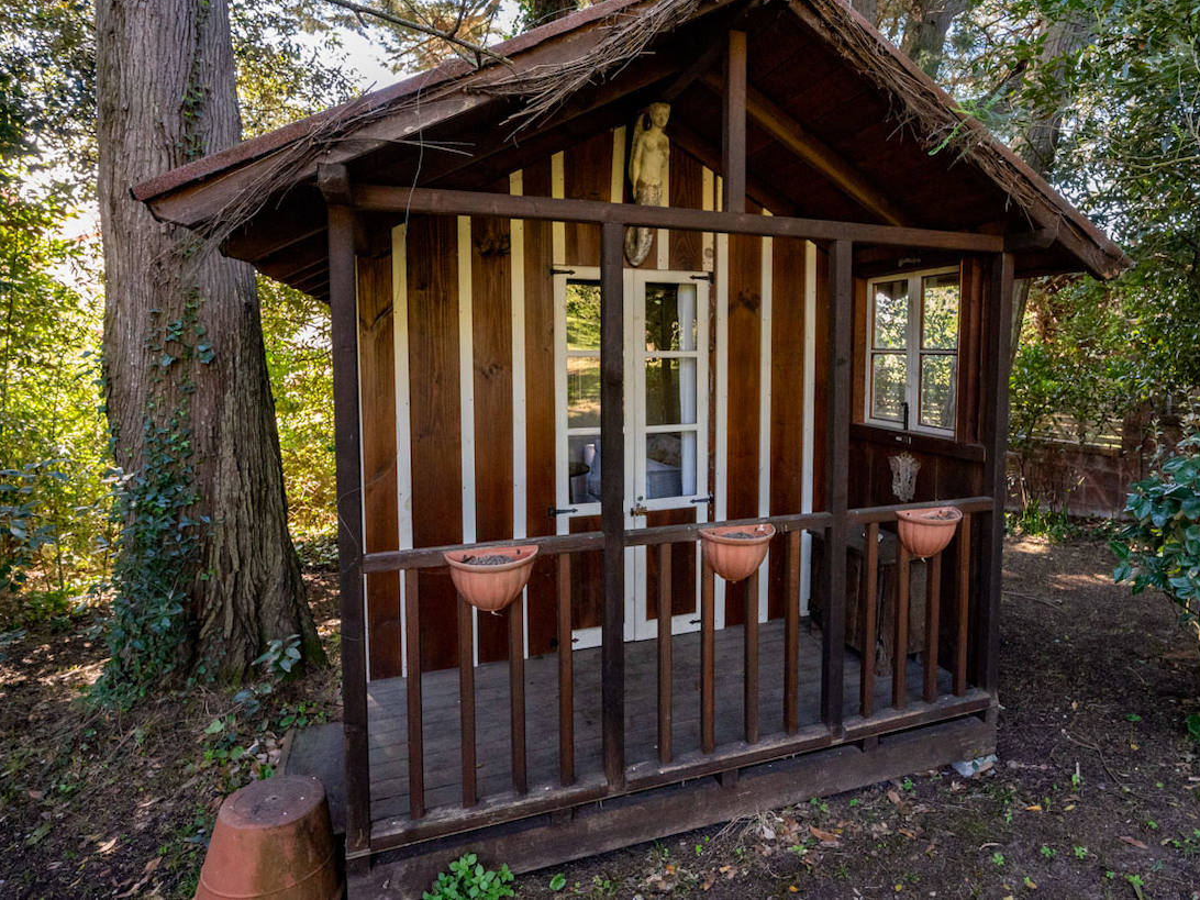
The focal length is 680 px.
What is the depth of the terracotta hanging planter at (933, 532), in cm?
275.8
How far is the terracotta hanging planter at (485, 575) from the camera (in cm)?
211.3
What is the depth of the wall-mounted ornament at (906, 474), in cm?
381.8
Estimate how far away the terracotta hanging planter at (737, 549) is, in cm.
243.0
